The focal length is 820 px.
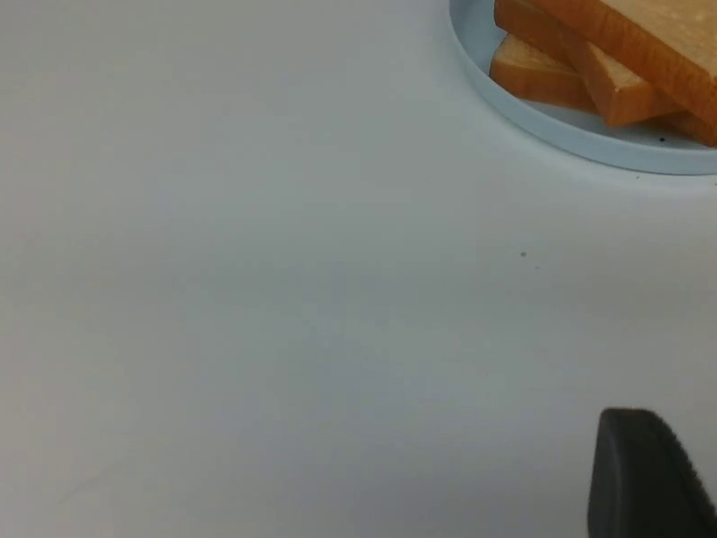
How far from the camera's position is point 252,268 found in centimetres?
28.7

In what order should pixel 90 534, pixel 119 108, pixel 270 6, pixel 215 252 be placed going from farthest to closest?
pixel 270 6 → pixel 119 108 → pixel 215 252 → pixel 90 534

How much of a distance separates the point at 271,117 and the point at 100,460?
15.7 centimetres

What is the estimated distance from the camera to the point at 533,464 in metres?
0.240

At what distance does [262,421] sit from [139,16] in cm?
22.1

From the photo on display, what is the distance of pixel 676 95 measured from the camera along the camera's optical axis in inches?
10.62

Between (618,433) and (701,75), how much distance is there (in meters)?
0.191

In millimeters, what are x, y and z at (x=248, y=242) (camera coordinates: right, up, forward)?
(-39, 10, 295)

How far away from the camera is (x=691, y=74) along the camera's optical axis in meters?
0.261

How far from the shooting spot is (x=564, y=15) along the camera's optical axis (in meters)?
0.293

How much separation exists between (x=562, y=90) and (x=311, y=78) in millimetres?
107

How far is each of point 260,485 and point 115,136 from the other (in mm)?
163

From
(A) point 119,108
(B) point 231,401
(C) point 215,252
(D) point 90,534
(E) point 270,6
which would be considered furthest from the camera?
(E) point 270,6

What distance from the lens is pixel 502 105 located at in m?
0.333

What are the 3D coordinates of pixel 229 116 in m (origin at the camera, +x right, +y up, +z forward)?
(-0.053, 0.063, 0.339)

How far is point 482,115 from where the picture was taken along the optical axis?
341 mm

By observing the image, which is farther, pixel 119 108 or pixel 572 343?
pixel 119 108

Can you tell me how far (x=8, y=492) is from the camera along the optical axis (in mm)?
235

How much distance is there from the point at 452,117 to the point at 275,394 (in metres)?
0.148

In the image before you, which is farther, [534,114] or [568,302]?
[534,114]

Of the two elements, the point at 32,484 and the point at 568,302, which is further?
the point at 568,302

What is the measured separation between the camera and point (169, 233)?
29.8cm

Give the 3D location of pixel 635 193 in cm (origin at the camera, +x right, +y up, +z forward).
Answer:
(10.7, 2.9, 31.2)
